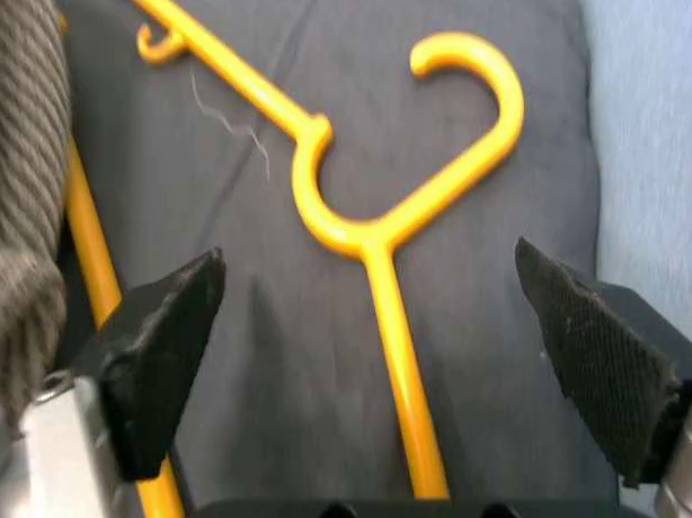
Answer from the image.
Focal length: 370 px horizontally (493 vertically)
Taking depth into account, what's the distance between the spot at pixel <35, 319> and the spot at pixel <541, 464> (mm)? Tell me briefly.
Straight line: 191 millimeters.
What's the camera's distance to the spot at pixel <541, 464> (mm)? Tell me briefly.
Looks like 135 millimeters.
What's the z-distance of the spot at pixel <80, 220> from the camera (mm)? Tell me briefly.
It's roughly 159 millimeters from the lens.
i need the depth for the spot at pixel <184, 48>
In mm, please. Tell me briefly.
It's about 201 millimeters away.
